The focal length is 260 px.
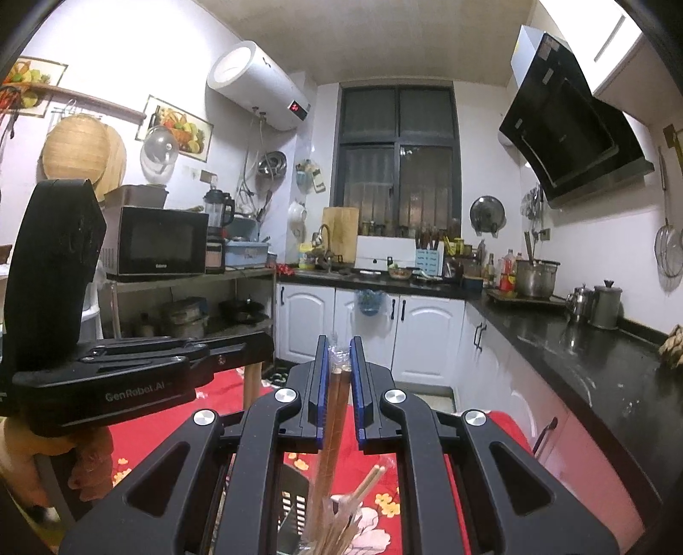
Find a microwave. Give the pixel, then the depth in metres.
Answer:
(158,246), 0.827 metres

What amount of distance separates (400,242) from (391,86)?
1616mm

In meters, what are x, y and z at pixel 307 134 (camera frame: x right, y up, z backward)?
(-0.290, 1.322, -2.111)

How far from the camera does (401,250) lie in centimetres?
205.9

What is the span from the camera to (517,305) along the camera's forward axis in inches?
36.71

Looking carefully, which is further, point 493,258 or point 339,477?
point 493,258

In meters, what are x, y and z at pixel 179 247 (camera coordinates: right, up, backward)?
(-0.634, 0.130, -0.902)

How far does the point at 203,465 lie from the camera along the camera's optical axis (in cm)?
4.8

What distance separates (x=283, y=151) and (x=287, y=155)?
54 mm

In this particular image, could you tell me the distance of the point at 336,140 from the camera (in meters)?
2.21

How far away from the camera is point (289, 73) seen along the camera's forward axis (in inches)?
76.58

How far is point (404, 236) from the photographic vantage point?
211.5 centimetres

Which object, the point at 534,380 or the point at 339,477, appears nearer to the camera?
the point at 339,477

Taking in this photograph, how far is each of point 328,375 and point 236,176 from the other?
1.97 m

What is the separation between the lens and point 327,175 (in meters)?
2.21

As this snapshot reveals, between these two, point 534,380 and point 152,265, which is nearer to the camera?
point 534,380

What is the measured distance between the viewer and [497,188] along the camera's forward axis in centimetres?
175.2

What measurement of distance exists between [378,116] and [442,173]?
0.84m
